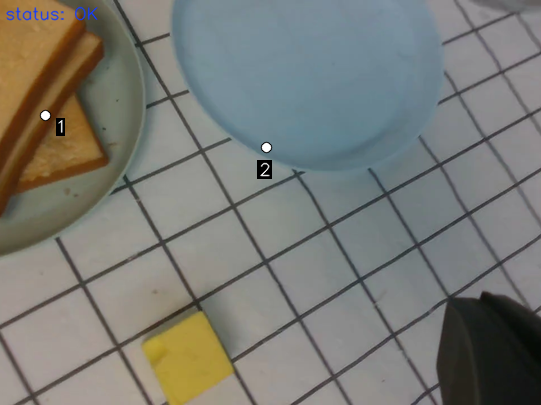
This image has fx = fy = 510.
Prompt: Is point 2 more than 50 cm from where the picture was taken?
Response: no

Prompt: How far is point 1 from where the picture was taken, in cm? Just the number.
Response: 26.5

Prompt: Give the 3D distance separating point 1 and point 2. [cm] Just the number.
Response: 12.9

